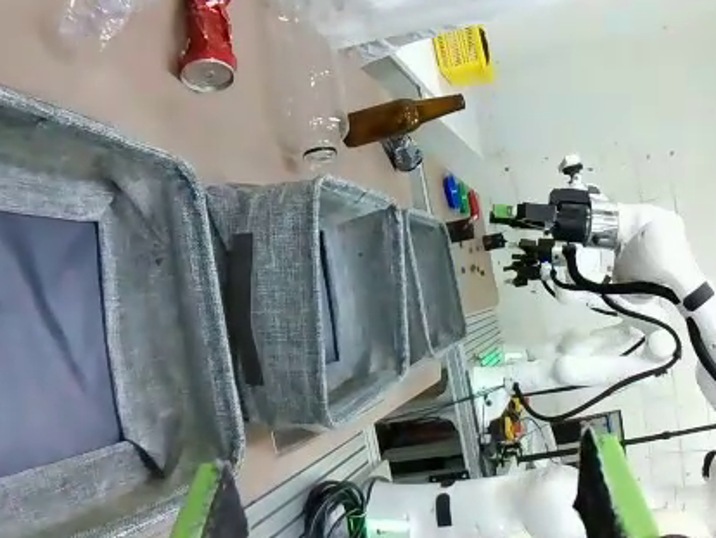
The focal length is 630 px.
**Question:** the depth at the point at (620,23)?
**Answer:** 324.3 cm

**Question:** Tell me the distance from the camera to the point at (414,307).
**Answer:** 87.7 cm

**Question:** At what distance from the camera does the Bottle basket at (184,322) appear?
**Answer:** 42.9 cm

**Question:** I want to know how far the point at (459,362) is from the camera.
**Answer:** 215.3 cm

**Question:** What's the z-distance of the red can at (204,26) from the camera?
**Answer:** 56.1 cm

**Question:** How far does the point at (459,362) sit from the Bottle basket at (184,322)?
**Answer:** 181.1 cm

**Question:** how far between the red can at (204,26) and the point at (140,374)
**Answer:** 33.6 cm

